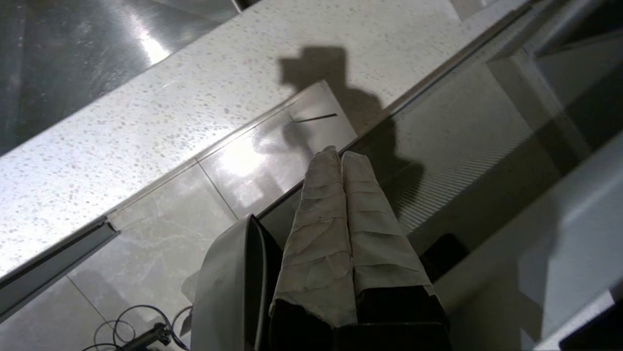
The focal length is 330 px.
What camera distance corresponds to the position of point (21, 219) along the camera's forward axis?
335 millimetres

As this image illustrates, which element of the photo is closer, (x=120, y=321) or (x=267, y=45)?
(x=267, y=45)

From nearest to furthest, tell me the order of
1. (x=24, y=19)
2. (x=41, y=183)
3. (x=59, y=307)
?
(x=41, y=183)
(x=24, y=19)
(x=59, y=307)

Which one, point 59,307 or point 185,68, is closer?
point 185,68

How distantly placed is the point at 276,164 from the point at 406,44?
0.88m

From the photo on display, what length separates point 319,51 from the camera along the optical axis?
35.4 cm

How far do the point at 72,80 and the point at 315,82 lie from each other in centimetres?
42.8

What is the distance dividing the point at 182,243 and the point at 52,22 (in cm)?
86.3

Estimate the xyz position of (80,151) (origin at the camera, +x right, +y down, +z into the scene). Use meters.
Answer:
(-0.238, -0.025, 0.335)

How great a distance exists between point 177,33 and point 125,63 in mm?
97

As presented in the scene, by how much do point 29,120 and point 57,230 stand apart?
30.4 centimetres

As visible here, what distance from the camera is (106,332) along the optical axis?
48.39 inches

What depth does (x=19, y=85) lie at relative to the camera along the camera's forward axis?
51.9cm

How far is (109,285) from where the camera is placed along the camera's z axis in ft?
3.99

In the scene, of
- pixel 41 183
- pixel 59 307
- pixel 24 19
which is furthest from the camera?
pixel 59 307

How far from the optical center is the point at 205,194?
1200 millimetres

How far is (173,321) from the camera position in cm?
125.2

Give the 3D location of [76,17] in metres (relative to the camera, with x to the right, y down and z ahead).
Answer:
(-0.370, -0.249, 0.515)

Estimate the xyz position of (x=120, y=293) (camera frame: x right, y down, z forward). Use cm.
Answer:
(-72.0, 44.3, 122.4)

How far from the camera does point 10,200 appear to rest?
33.1 cm

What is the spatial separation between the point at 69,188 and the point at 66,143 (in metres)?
0.05

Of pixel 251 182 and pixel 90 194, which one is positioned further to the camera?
pixel 251 182

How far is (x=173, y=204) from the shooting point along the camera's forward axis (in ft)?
3.92
